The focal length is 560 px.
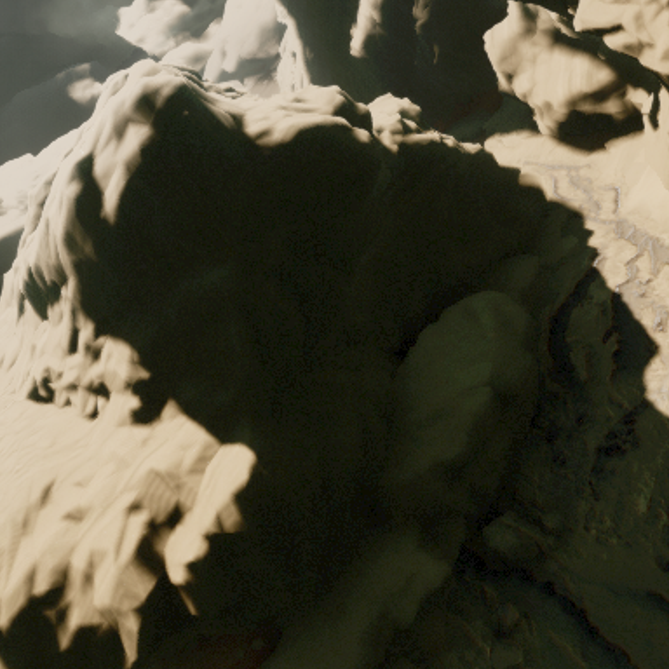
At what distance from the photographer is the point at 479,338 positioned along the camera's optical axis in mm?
14878

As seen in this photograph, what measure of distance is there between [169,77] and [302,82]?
38527 millimetres

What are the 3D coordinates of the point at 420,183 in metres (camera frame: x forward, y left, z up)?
(16.90, -2.58, 4.43)

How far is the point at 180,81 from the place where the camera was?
11033 mm

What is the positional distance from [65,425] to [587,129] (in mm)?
23693

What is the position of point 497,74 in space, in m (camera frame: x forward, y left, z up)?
(27.62, -7.86, 12.44)

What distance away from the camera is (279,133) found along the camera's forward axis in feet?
38.2

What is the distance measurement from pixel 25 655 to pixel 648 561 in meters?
11.7

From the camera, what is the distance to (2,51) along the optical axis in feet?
250

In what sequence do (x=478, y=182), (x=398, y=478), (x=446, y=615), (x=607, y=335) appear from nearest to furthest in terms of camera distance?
(x=446, y=615), (x=398, y=478), (x=607, y=335), (x=478, y=182)

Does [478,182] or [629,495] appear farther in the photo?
[478,182]

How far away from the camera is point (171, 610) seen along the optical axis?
9.99m

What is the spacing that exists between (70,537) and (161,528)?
71.4 inches

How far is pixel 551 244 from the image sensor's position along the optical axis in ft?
65.1

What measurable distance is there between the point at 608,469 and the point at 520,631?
13.1 feet

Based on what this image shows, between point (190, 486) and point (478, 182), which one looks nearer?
point (190, 486)

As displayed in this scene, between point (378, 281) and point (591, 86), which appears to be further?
point (591, 86)

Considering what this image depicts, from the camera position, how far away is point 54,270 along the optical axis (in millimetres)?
13566

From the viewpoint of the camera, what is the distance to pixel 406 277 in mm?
18220

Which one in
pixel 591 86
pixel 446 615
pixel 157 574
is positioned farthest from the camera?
pixel 591 86

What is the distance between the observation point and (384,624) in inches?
432

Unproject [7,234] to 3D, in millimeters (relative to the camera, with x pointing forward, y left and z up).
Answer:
(44848, 25694, 7729)

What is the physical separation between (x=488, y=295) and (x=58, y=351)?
11.7 m
